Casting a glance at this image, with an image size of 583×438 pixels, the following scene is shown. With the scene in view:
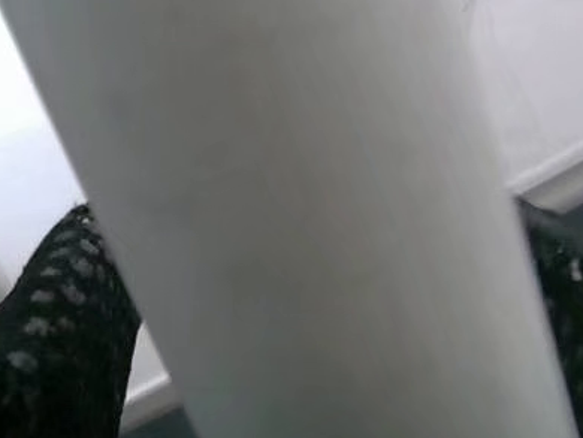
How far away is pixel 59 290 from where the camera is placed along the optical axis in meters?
0.064

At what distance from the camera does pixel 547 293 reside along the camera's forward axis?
69mm

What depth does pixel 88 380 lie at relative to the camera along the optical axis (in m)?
0.063

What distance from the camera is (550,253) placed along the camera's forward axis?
0.225 feet

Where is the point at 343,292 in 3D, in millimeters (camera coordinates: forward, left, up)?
(53, -4, -6)

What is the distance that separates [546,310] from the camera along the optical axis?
6.8 cm

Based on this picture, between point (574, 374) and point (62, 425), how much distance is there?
53mm

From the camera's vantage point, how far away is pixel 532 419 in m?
0.064

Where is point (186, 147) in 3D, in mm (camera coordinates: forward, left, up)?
(51, 9, 6)

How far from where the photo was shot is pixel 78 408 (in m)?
0.061

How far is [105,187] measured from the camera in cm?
5.8

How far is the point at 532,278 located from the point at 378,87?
3.0cm

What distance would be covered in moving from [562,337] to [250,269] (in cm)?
3.7

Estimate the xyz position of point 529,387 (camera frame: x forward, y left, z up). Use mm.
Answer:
(64, -24, -17)

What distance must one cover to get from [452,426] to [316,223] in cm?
2.4

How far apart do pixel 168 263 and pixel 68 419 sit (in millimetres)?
19

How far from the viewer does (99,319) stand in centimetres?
6.6
